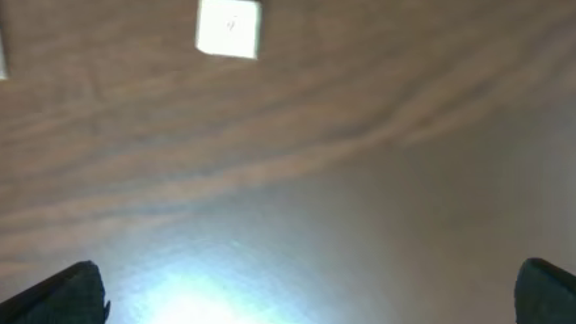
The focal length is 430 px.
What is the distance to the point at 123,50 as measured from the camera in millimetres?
258

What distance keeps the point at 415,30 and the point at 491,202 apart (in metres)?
0.125

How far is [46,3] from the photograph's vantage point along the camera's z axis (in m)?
0.253

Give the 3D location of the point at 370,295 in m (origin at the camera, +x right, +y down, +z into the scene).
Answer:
(0.056, 0.089, 0.289)

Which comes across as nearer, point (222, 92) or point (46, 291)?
point (46, 291)

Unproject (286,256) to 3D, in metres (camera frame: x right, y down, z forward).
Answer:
(0.000, 0.061, 0.283)

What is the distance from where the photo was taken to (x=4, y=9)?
0.829 feet

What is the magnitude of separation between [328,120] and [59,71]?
0.548 ft

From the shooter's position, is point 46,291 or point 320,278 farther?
point 320,278

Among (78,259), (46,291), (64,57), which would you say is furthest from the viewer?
(78,259)

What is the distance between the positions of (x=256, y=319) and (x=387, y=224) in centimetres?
10.7

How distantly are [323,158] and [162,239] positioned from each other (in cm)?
11.5

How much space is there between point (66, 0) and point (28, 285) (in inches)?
7.09

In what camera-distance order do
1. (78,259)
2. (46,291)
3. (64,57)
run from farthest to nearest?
(78,259) > (64,57) > (46,291)

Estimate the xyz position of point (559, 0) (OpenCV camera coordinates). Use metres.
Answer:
(0.176, -0.104, 0.261)

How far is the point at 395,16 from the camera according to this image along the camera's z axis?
0.260 m

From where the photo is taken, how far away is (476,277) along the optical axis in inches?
11.39

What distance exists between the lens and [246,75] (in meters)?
0.263

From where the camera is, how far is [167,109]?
26.5 centimetres

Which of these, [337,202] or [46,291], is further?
[337,202]

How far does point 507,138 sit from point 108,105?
0.256m

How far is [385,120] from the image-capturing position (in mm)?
270

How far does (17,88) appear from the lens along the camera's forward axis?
26.0cm
